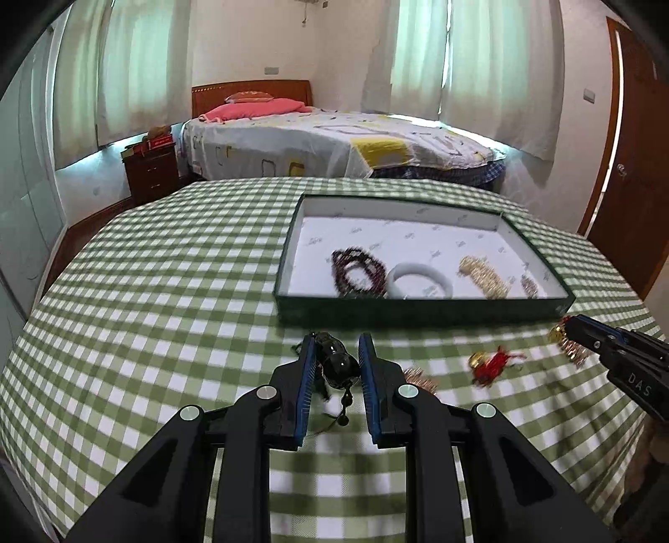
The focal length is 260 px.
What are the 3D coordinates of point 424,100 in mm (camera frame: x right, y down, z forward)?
(654, -1359, 1511)

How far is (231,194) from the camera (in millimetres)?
436

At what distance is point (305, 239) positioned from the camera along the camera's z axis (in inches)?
12.43

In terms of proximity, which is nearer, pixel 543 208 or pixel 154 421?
pixel 154 421

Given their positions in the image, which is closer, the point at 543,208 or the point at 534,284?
the point at 534,284

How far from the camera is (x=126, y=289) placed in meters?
0.227

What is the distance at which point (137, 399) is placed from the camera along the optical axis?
0.137m

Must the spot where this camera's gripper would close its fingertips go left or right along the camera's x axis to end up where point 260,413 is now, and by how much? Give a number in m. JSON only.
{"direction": "left", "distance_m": 0.022}

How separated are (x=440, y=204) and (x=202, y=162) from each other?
1678mm

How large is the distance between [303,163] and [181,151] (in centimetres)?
182.5

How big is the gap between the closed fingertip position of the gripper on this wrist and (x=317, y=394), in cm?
5.8

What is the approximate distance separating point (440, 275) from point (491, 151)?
159.2 cm

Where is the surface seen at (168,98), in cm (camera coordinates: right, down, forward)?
(-145.5, -155.0, 141.2)

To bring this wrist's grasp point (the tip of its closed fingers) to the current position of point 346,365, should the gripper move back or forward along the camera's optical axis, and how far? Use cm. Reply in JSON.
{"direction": "back", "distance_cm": 2.2}

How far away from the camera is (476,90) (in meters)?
1.201

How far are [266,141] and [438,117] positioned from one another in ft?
4.859

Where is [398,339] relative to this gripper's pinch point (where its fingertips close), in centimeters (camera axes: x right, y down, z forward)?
(5.0, 1.5, 7.4)

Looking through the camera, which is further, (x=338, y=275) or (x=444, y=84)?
(x=444, y=84)

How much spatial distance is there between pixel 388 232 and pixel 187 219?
0.316 metres

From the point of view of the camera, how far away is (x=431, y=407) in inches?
2.56

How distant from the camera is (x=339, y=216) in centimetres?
36.6

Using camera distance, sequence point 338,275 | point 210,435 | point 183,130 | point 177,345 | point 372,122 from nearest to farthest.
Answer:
point 210,435
point 177,345
point 338,275
point 372,122
point 183,130

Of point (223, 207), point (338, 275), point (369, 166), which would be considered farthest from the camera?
point (369, 166)

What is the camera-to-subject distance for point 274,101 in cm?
181.5

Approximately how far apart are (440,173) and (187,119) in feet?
6.971

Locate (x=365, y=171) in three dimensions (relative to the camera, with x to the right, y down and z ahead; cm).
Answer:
(6.9, -26.8, 59.8)

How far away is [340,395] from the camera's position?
0.164 meters
